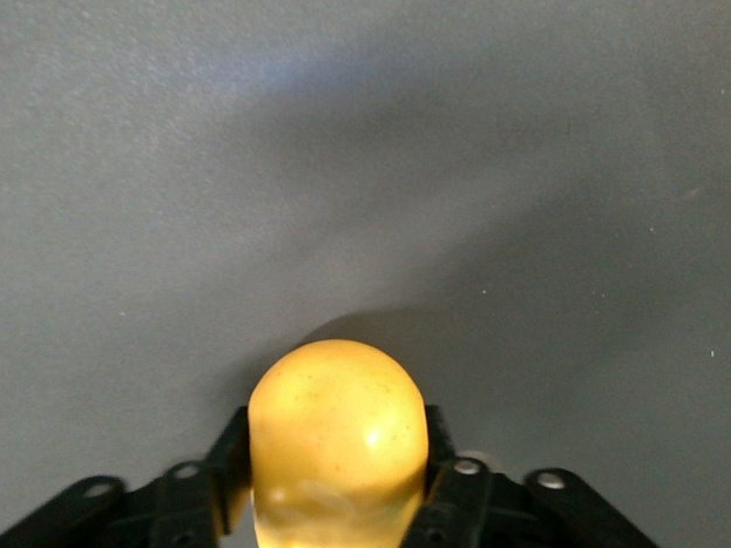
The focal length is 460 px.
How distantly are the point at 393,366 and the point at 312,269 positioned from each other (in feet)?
0.13

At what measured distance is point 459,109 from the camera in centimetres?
13.3

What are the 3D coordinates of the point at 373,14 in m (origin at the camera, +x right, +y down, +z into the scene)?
(0.002, -0.070, 0.122)

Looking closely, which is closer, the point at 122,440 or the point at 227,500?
the point at 227,500

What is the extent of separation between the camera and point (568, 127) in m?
0.14

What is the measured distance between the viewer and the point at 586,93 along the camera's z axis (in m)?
0.13

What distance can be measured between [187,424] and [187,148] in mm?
99

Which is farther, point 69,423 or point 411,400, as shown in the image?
point 69,423

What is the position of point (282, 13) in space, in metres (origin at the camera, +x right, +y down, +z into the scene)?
(-0.022, -0.069, 0.121)

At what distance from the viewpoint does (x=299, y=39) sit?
123 millimetres

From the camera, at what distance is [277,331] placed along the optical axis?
0.15 meters

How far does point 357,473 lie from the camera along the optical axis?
11.5 centimetres

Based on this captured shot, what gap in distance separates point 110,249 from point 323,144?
0.07 meters

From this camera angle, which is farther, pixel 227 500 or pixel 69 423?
pixel 69 423

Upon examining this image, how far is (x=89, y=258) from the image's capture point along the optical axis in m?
0.14

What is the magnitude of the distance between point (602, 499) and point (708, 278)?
103 millimetres

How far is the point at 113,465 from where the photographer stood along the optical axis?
170 mm

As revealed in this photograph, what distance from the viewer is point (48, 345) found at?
151 millimetres

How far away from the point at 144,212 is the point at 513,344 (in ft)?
0.43

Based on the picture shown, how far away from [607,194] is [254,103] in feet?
0.37

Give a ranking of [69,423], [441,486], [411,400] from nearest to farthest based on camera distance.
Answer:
[441,486], [411,400], [69,423]

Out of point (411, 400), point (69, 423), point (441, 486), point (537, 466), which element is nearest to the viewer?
point (441, 486)

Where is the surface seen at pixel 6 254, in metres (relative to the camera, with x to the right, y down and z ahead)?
(-0.110, -0.006, 0.139)
